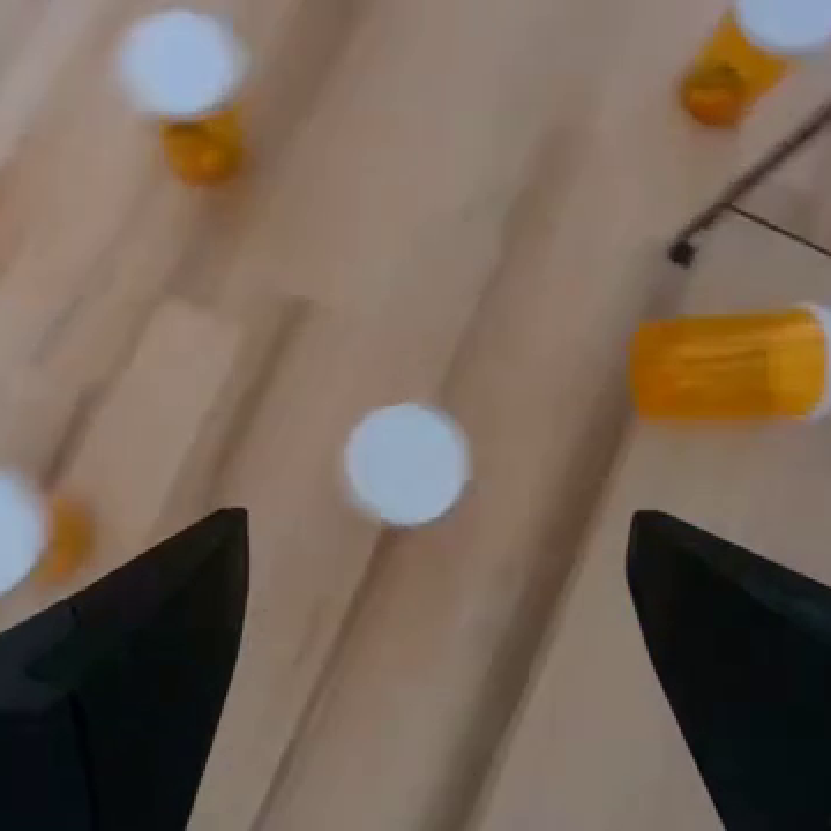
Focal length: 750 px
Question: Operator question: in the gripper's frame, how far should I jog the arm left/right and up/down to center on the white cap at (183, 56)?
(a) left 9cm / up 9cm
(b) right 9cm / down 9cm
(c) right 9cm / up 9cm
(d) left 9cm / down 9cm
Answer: (a) left 9cm / up 9cm

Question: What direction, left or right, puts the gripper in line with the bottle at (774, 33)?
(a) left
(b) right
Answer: (b) right

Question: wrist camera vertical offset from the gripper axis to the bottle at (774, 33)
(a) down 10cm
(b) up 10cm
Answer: (b) up 10cm

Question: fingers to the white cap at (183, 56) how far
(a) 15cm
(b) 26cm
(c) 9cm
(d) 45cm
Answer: (b) 26cm

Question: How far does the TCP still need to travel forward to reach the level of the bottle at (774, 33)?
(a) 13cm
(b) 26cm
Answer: (b) 26cm

